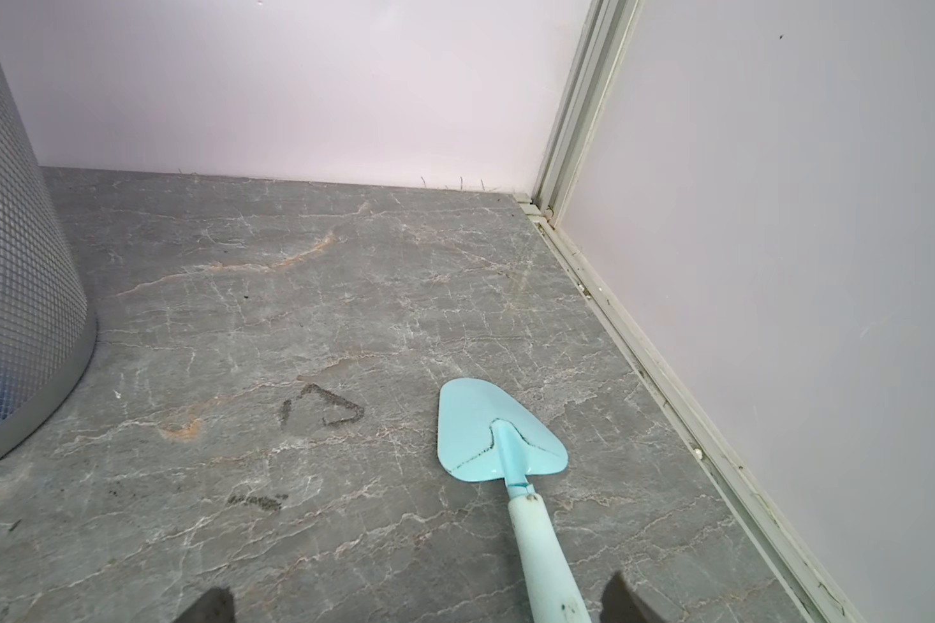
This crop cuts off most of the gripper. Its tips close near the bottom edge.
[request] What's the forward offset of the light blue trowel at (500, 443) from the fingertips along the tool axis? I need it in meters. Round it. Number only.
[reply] 0.13
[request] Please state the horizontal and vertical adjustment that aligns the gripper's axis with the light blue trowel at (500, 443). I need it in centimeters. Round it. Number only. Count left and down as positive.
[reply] (-5, 5)
